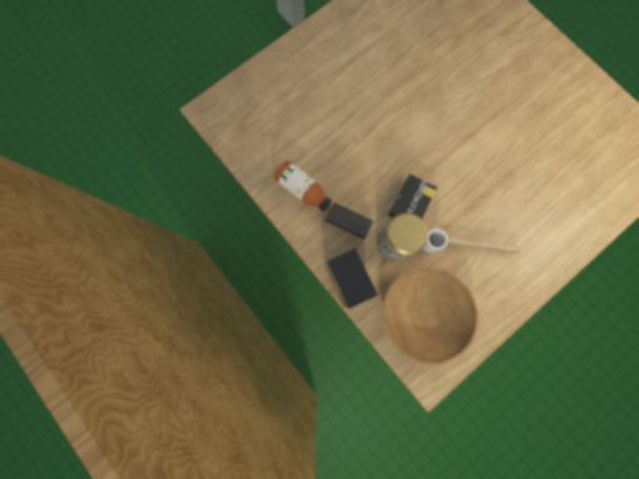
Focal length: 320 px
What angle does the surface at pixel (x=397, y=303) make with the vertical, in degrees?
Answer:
57 deg
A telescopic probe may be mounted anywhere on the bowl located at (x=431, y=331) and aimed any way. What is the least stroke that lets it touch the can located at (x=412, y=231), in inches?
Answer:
1 inch
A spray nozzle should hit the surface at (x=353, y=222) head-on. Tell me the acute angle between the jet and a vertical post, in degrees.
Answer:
1 deg
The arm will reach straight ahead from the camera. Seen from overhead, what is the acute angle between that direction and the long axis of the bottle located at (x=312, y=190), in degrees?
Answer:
51 deg
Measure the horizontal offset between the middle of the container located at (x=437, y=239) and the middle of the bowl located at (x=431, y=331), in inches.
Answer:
6 inches
